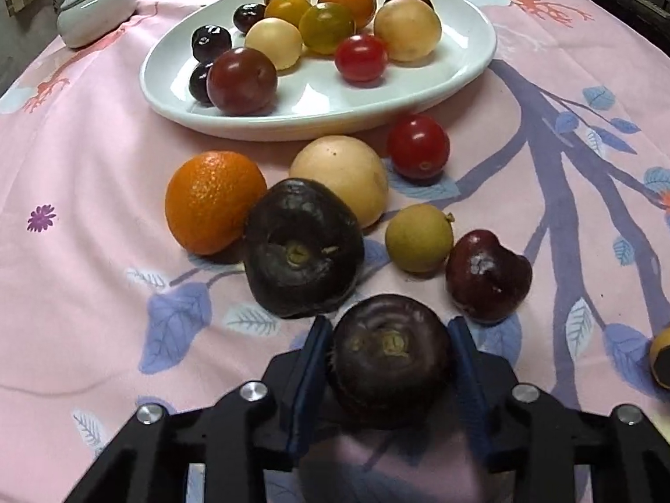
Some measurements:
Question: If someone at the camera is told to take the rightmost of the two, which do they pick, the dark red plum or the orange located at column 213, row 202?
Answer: the dark red plum

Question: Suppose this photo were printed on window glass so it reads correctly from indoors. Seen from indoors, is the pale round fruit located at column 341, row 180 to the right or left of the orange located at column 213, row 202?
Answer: right

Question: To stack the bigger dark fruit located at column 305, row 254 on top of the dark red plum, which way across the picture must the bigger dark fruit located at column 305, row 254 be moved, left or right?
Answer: right

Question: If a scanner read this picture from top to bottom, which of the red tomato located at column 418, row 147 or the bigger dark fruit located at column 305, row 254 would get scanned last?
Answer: the bigger dark fruit

